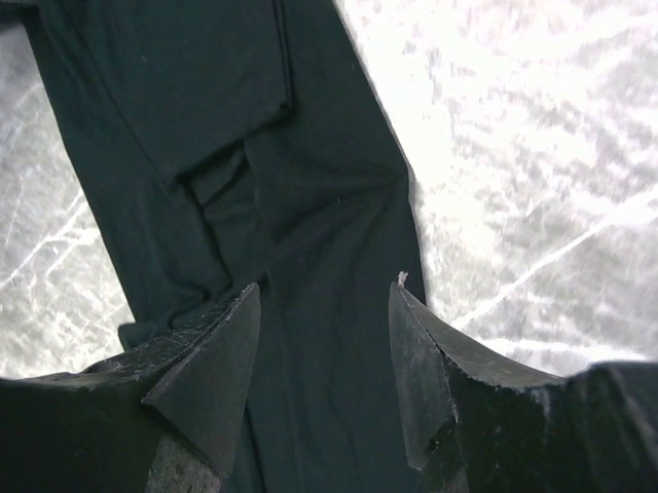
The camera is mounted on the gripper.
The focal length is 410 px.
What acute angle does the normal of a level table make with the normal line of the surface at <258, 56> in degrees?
1
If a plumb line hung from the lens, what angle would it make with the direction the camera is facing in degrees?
23
